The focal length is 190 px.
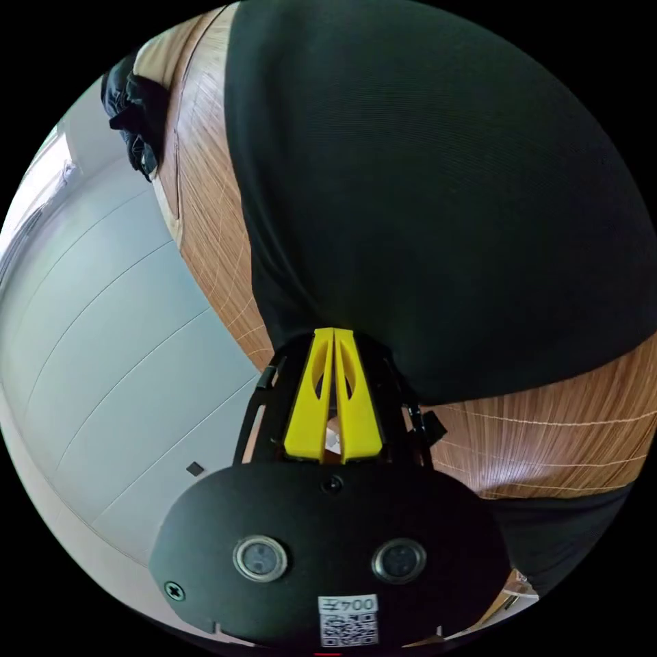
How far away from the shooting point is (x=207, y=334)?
1.219m

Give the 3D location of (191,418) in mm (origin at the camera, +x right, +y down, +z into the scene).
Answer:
(-1039, 613, 1112)

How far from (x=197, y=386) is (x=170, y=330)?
1.452ft

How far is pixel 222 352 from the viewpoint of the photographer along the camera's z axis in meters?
1.278

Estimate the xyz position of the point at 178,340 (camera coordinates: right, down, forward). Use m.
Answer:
(-1.084, 0.039, 1.099)

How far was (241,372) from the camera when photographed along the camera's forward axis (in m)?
1.347

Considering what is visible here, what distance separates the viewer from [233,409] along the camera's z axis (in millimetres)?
1289

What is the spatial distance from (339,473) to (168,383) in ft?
5.127

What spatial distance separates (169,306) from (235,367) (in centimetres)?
66.4

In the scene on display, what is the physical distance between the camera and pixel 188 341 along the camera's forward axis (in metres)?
1.142

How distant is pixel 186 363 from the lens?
3.702ft

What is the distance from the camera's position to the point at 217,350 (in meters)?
1.256

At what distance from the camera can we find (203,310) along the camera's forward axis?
1.203m

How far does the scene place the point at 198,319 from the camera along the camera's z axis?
1.180 metres

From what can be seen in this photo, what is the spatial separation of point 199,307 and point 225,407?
0.759 metres

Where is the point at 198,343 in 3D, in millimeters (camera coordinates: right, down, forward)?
(-954, 64, 1183)
